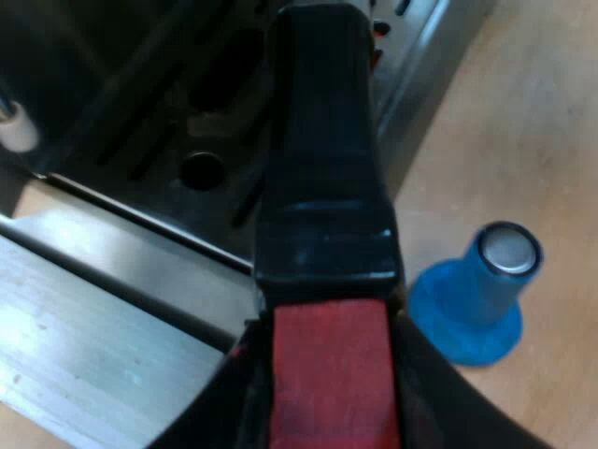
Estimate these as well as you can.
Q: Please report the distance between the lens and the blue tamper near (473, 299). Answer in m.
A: 0.225m.
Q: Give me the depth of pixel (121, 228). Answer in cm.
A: 22.1cm.
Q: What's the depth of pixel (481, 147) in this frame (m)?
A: 0.317m.
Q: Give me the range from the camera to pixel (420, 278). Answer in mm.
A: 265mm.
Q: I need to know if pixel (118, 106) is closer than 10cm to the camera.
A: No.
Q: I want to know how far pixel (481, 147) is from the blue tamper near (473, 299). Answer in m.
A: 0.123m.
